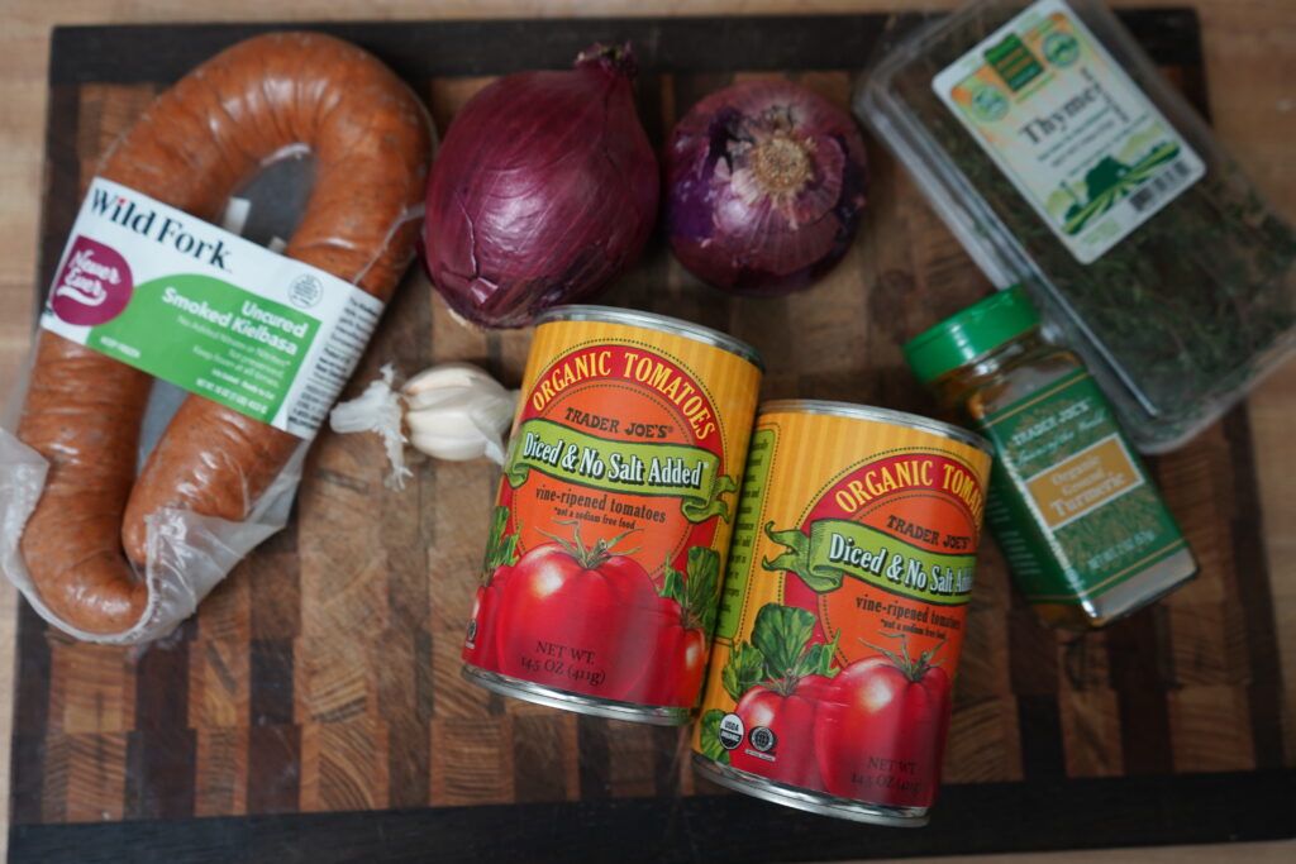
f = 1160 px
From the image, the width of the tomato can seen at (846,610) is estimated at 6.7 cm.
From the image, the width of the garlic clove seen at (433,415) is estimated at 3.0 cm.
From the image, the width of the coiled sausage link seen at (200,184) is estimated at 9.9 cm.
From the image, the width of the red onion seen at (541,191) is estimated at 6.9 cm.
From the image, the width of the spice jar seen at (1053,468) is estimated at 4.8 cm.
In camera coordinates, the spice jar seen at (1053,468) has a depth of 36.2 cm.
